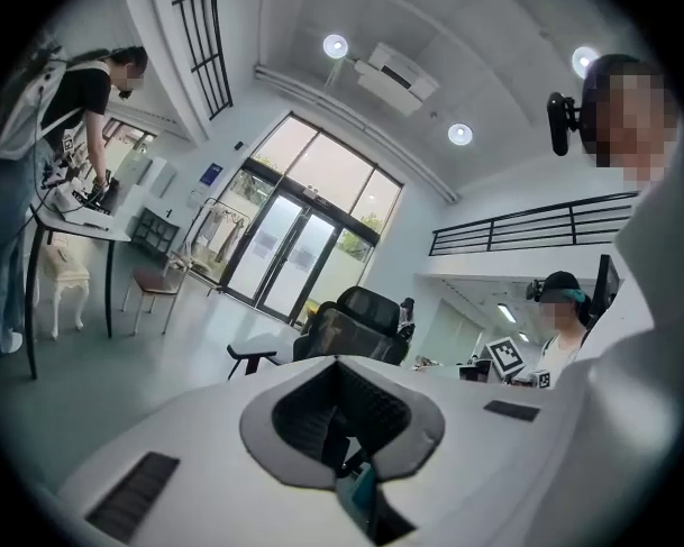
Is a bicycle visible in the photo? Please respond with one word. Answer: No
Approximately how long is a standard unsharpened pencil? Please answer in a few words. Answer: About 19 centimetres.
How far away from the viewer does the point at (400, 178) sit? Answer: around 4.20 meters
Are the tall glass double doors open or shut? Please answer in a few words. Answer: They are shut.
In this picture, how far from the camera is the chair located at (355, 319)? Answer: around 0.90 meters
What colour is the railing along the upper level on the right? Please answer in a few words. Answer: It is black.
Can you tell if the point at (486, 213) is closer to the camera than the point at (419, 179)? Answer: yes
